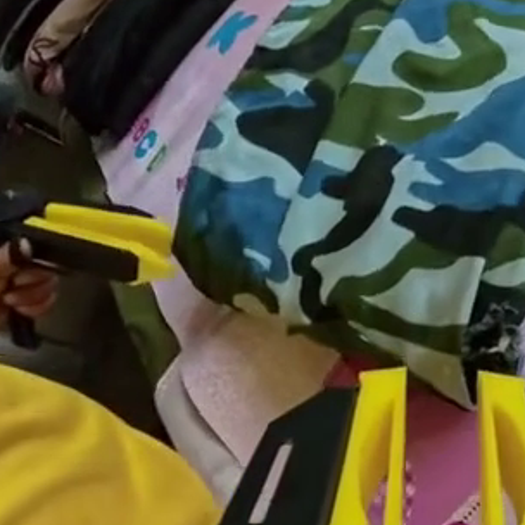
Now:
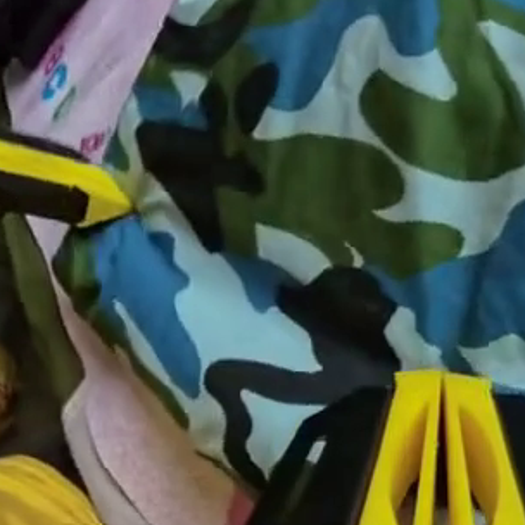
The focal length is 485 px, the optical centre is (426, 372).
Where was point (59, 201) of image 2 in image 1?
moved
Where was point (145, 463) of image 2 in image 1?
[230, 408]
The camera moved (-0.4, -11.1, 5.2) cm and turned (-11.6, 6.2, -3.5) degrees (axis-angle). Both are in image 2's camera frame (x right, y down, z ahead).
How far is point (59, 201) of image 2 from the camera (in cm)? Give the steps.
Match in image 1: it moved, so can't triangulate
Depth ≈ 19.6 cm
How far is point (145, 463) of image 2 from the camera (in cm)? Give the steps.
Match in image 1: (230, 408)
Lens distortion: too large to triangulate
Depth ≈ 28.2 cm
